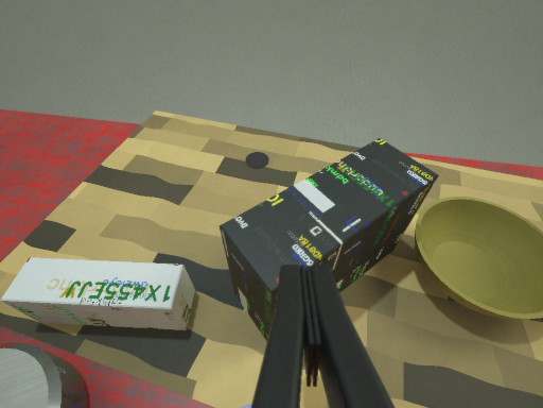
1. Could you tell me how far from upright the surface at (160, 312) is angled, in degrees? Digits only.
1
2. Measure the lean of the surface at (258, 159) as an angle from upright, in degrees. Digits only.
90
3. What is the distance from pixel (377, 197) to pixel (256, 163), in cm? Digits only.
16.8
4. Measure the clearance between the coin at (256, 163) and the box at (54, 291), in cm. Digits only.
13.9
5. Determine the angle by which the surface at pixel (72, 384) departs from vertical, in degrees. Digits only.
0
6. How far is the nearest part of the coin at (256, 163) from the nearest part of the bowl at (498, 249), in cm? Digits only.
15.3
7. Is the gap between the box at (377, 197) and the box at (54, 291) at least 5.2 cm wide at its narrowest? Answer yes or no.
no
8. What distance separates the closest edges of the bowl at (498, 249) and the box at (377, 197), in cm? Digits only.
0.5
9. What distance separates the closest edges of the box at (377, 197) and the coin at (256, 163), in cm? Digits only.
10.1
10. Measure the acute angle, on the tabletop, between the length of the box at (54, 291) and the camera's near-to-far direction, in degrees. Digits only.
87
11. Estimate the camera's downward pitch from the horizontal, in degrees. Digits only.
49
